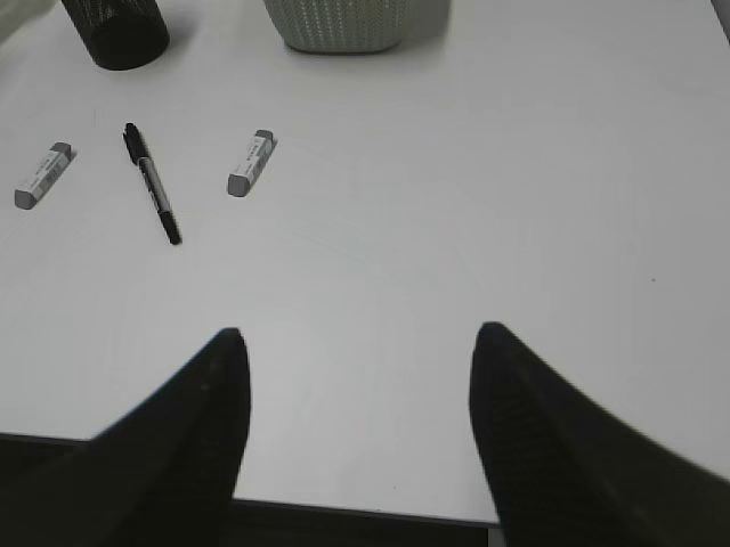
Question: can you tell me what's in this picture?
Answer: it's a black and white view from a gripper over a pale tabletop, with a pen, two small block-shaped items that look like erasers, a dark container and the bottom of a woven-looking basket near the top.

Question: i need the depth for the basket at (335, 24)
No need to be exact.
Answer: about 49 centimeters

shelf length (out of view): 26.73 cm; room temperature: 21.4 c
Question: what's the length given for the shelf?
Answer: the shelf's length is given as 26.73 cm.

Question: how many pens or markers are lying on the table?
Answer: just one

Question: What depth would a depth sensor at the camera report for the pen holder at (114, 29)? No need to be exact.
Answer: about 51 centimeters

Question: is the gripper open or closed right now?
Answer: the gripper is open.

